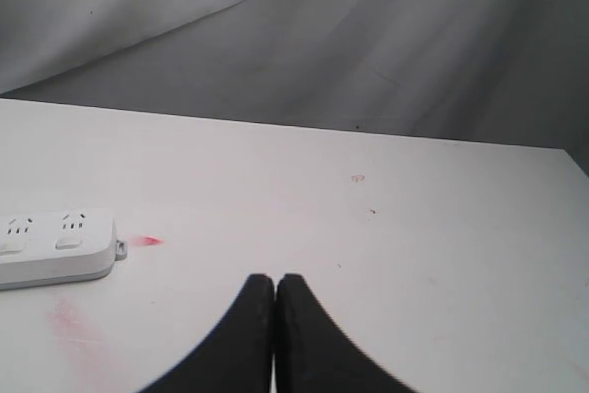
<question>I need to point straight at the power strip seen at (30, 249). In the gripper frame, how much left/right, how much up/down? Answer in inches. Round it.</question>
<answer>7in to the left / 4in down</answer>
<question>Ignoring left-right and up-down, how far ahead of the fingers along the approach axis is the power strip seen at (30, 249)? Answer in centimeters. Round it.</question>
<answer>~25cm</answer>
